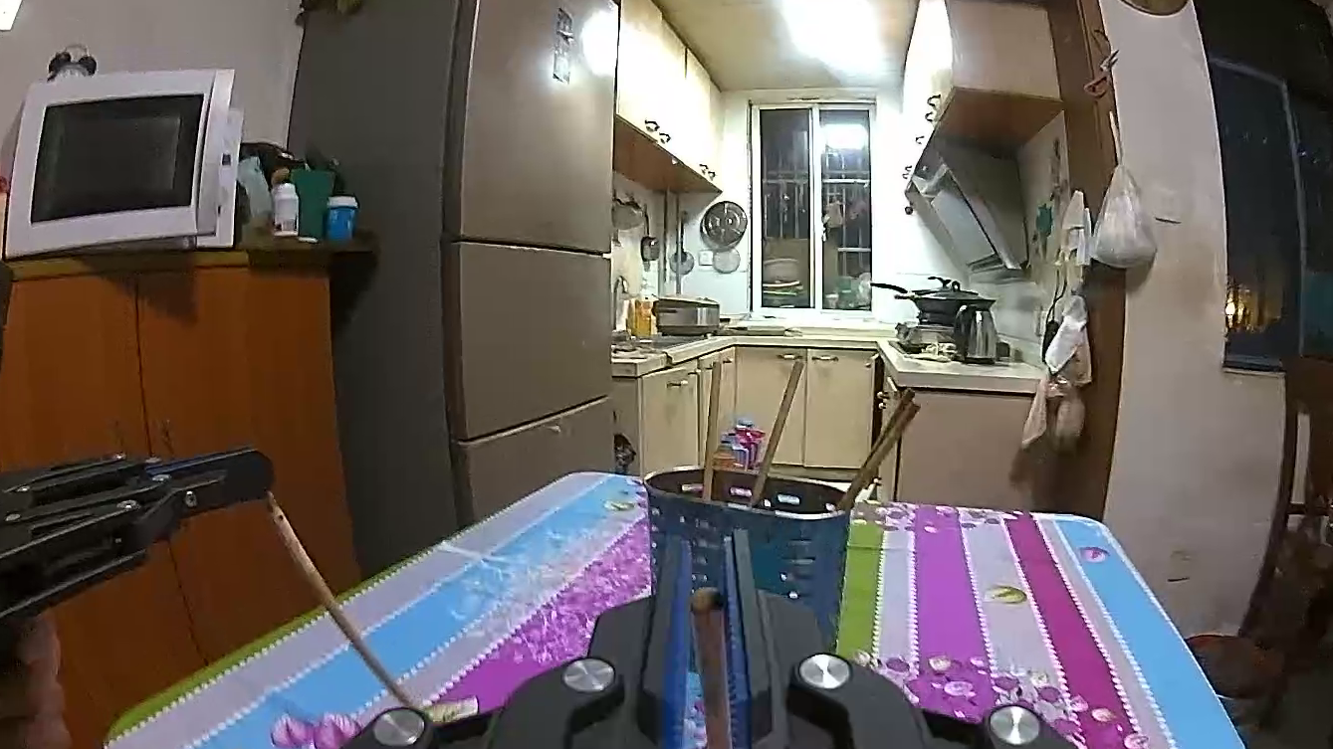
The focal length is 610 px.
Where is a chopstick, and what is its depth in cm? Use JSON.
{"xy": [900, 427], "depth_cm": 37.2}
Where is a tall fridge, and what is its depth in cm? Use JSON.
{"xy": [463, 94], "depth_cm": 89.9}
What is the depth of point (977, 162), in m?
2.098
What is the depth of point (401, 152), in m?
0.962
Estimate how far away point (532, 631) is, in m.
0.478
